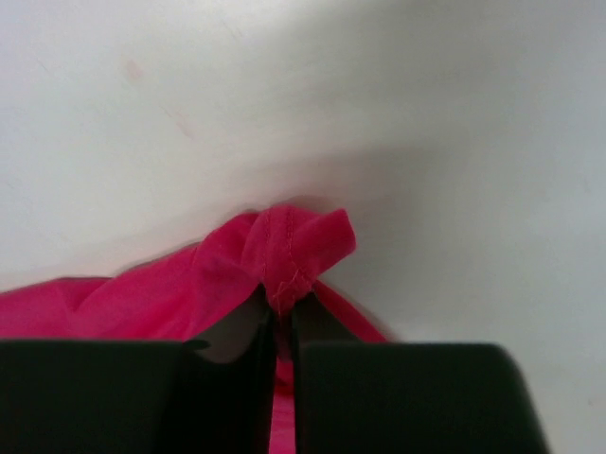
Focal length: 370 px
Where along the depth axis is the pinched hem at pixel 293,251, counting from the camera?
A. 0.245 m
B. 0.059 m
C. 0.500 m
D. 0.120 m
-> D
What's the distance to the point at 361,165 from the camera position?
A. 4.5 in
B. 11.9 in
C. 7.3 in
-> A
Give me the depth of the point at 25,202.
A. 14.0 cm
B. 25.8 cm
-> A
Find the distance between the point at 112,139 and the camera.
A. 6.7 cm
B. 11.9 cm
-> B
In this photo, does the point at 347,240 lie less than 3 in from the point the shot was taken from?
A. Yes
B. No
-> B
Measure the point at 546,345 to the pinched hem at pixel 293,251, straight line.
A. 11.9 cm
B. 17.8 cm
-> A
